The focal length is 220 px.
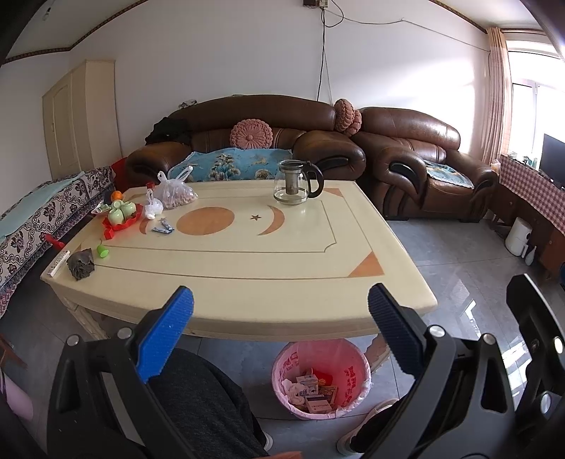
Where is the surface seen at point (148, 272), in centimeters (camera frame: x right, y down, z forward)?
(-36.2, 12.1, 49.6)

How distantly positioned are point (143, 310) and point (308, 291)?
0.384m

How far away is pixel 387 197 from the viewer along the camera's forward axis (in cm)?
152.0

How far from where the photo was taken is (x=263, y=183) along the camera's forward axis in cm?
100.7

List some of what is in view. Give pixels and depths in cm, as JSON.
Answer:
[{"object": "table", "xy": [247, 268], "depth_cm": 52.2}]

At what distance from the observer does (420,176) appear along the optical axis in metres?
1.395

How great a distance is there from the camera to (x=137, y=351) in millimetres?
61

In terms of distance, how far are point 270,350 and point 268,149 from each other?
1.486 metres

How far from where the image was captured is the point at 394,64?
1.624 m

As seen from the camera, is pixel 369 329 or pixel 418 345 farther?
pixel 369 329

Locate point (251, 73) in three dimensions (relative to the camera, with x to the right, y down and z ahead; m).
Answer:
(-0.310, -1.546, 1.780)

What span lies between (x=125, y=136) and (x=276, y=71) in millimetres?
2019

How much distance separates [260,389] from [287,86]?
235.4cm

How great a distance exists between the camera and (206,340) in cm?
79.3

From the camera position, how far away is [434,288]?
993mm

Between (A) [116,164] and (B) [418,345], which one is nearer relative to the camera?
(B) [418,345]

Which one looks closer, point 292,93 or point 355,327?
point 355,327

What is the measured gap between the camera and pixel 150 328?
0.073 m
